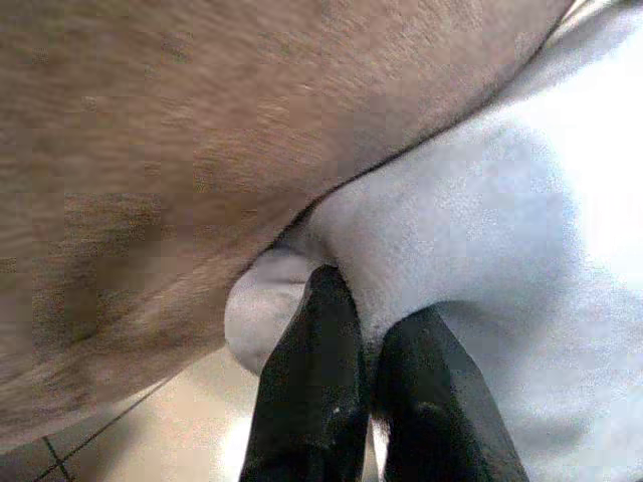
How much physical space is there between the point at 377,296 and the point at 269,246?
0.051 meters

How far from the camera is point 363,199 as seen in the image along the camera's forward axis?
0.087m

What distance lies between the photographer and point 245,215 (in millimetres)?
82

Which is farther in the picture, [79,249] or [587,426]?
[587,426]

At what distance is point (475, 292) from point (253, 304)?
56 millimetres

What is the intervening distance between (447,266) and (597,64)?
7.0 centimetres

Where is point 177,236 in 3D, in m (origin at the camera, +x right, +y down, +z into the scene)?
(-0.028, -0.001, 0.077)

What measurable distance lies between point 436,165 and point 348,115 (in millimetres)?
24

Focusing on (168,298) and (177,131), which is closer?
(177,131)

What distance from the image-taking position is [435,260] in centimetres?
7.5

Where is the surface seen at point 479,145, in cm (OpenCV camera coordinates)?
(3.4, -2.1, 8.8)

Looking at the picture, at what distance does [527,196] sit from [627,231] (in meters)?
0.024

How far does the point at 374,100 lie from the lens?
0.073 meters

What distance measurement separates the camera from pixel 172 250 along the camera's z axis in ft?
0.267

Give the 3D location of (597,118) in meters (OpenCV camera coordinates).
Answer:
(0.062, -0.028, 0.092)

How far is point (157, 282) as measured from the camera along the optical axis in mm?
90

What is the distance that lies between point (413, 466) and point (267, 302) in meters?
0.056

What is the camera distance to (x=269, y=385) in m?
0.065

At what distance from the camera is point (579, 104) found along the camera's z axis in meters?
0.093

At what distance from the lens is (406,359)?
0.066 metres

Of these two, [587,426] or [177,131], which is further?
[587,426]
